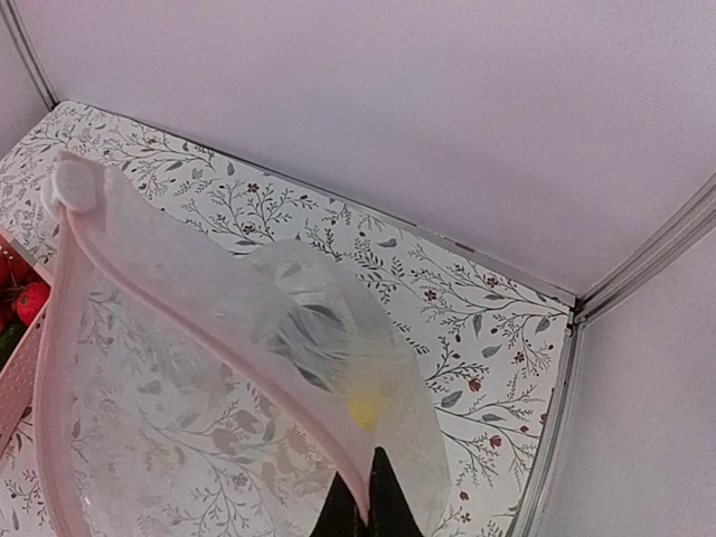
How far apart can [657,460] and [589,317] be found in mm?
280

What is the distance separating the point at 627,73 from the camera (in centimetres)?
25.0

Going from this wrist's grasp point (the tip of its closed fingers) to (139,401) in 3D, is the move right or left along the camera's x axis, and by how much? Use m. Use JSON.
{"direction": "left", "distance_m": 0.261}

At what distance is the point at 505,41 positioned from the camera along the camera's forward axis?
287 millimetres

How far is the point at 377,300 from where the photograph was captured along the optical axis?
47.1 centimetres

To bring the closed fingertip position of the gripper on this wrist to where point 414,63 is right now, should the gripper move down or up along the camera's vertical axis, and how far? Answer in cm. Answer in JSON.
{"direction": "up", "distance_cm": 25.6}

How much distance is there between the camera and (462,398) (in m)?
0.419

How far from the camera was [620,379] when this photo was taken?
0.374 m

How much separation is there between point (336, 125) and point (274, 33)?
0.462 ft

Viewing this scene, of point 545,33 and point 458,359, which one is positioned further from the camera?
point 458,359

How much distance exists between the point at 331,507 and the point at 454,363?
400 mm

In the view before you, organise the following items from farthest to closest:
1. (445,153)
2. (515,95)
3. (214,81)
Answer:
1. (214,81)
2. (445,153)
3. (515,95)

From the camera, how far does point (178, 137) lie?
1.940 feet

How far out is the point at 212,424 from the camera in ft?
1.239

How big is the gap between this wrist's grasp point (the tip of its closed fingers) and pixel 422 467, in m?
0.335

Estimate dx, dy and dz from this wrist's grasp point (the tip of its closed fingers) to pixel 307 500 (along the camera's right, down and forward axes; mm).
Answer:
(-57, 196, 255)

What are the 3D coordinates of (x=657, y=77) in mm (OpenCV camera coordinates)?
(264, -166, 237)

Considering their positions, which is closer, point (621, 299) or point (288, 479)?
point (288, 479)

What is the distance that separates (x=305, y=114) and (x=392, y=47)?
6.34 inches

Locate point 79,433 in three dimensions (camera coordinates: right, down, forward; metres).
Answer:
(-0.340, 0.204, 0.345)

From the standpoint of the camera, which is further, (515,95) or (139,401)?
(139,401)

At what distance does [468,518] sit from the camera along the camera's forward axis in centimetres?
34.9

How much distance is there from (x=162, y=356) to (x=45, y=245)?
305mm

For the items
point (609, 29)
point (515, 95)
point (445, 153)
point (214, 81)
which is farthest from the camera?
point (214, 81)

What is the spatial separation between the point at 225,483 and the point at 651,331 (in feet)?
1.675

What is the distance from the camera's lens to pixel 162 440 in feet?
1.186

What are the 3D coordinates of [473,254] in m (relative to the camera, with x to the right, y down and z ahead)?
(0.162, -0.016, 0.526)
